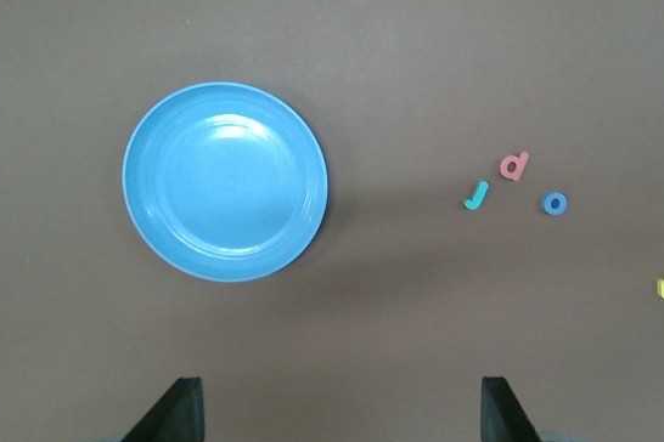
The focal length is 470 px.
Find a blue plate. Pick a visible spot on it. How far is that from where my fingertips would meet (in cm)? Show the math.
Where the fingertips would meet: pixel (343, 387), depth ≈ 16.4 cm
Blue plate: pixel (228, 188), depth ≈ 47.9 cm
Forward = object depth - fingertip depth = 47.9 - 16.4 = 31.5 cm
Right of the fingertips ≈ -13.8 cm
Down from the fingertips ≈ -8.3 cm
Total distance = sqrt(forward^2 + right^2 + down^2) = sqrt(31.5^2 + (-13.8)^2 + (-8.3)^2) = 35.4 cm
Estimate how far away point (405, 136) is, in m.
0.488
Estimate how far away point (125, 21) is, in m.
0.446
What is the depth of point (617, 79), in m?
0.494
